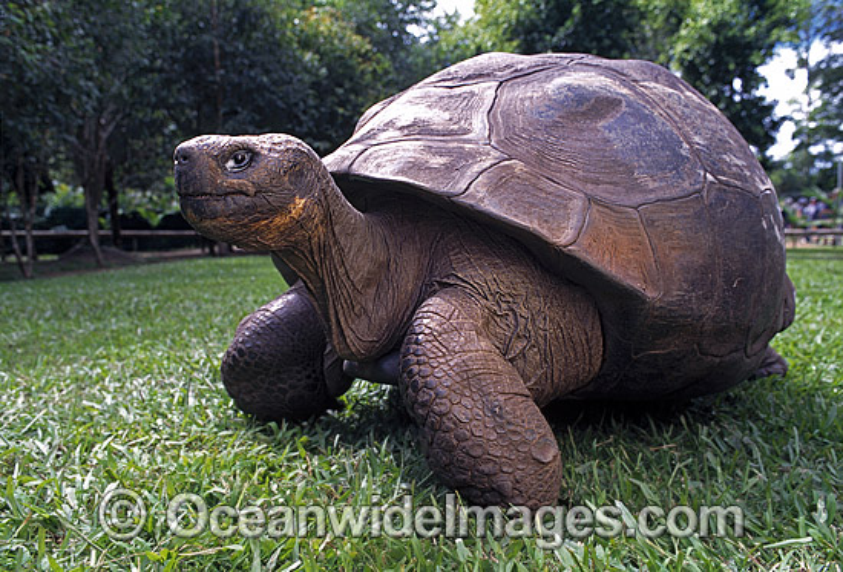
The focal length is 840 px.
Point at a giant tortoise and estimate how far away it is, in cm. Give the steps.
Location: (501, 256)
Edges: (203, 233), (782, 243)
Size in pixels = √((782 − 203)² + (243 − 233)²) = 579 px
Physical size ≈ 100.0 cm
Distance = focal length × physical size ÷ size in pixels = 840 × 100.0 ÷ 579 = 145.1 cm
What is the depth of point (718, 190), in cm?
151.7
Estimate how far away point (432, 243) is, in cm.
149.2
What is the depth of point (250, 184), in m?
1.182
